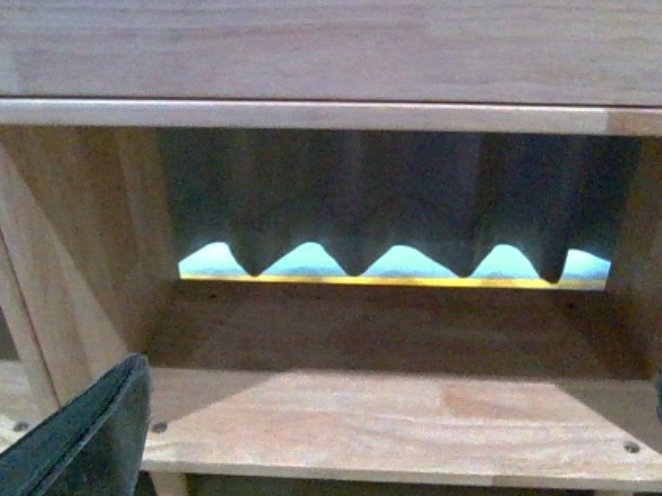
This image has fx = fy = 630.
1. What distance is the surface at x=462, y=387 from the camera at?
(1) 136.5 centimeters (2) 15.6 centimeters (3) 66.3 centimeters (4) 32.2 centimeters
(3)
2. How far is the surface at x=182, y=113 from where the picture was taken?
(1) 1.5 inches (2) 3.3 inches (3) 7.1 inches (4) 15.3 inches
(4)
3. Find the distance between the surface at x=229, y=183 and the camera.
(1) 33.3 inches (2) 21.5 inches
(1)
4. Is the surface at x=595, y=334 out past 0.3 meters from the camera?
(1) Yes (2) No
(1)
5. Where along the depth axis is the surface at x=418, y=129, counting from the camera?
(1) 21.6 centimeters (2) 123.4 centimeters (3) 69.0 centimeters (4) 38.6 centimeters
(4)
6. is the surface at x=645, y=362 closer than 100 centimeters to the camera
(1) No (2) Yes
(2)
